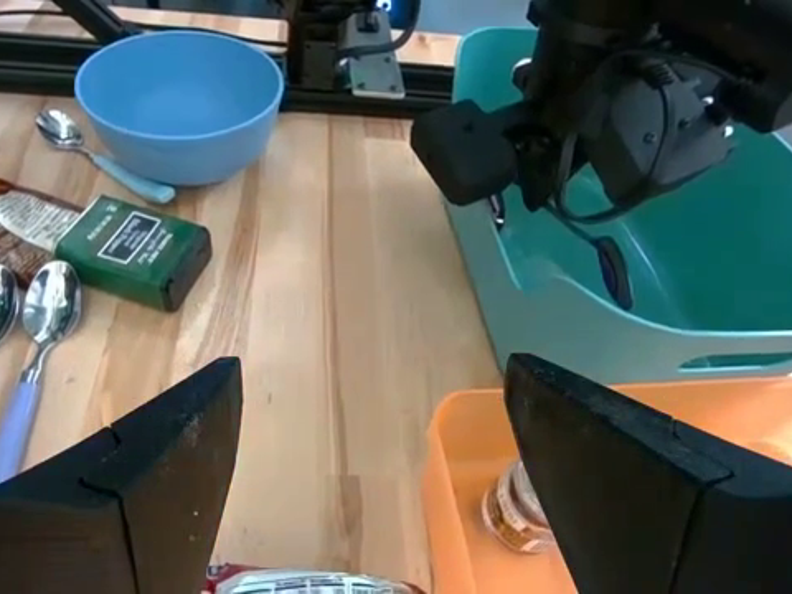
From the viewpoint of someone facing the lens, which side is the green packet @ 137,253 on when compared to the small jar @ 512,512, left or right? Right
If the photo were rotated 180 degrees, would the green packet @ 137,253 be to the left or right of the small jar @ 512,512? Right
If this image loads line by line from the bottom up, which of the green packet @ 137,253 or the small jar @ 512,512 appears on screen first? The small jar
